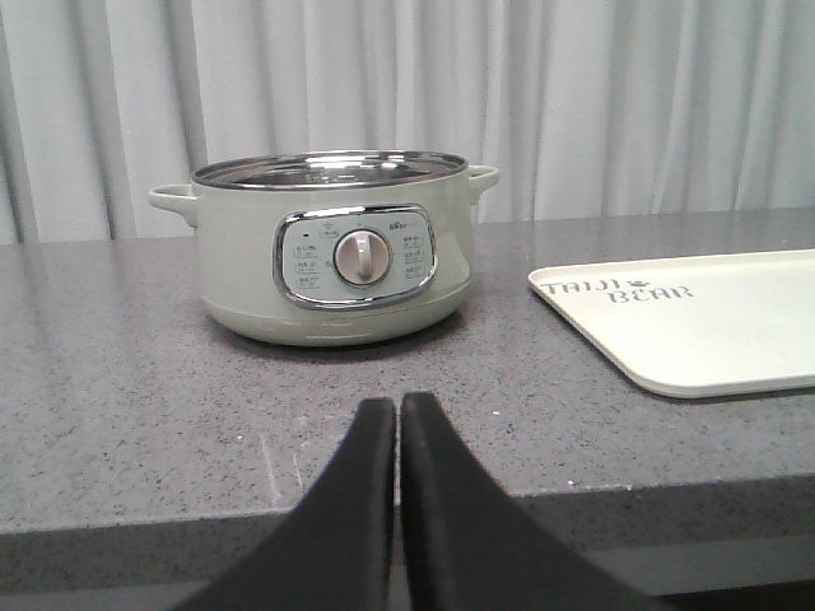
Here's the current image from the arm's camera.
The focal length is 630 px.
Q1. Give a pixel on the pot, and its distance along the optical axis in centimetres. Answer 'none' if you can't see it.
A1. (x=334, y=274), 44.6 centimetres

